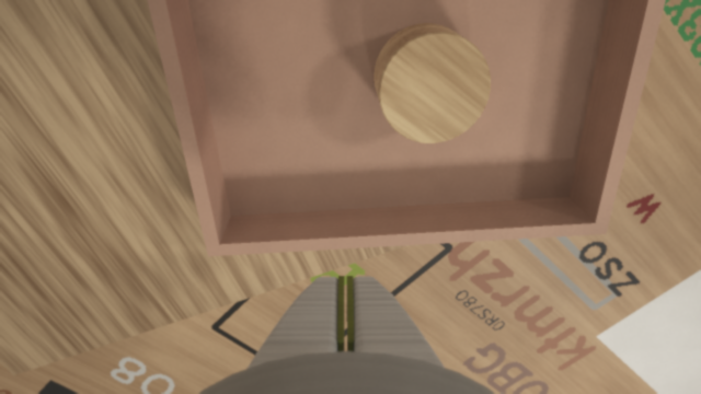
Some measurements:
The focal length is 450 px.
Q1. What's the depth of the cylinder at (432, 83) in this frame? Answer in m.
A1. 0.145

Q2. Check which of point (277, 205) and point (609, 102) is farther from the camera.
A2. point (277, 205)

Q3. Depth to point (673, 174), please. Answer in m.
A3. 0.193

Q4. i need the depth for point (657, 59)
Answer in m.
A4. 0.170

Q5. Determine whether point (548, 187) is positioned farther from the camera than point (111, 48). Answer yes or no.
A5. yes

